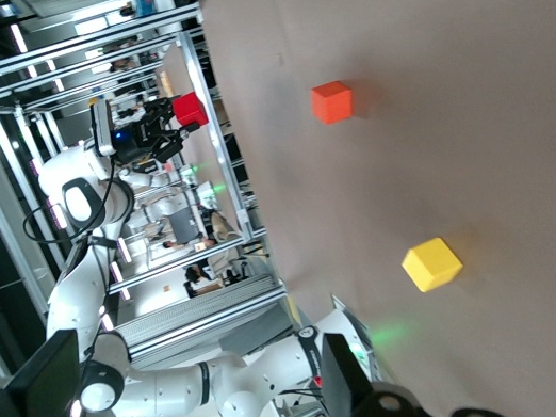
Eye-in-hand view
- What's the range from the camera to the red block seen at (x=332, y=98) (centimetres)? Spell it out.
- sixty-seven centimetres
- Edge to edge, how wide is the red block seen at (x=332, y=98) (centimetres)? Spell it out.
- six centimetres
